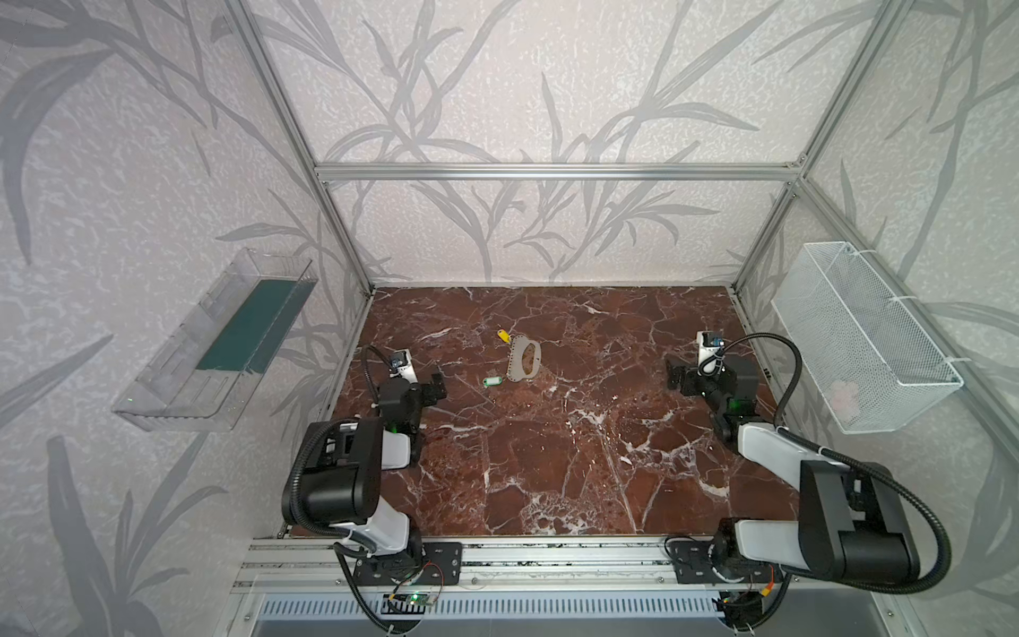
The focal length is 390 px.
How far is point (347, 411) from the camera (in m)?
0.965
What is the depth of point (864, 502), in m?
0.472
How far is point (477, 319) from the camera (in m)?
1.155
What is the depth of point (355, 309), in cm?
122.3
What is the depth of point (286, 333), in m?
0.704
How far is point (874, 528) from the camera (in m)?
0.441
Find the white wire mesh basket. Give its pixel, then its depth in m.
(866, 376), 0.784 m
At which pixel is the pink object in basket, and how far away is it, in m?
(843, 396), 0.747 m
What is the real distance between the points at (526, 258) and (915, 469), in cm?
98.8
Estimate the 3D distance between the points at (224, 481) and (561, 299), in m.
0.891
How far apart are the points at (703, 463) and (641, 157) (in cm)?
74.1
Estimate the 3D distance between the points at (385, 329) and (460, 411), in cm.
35.9
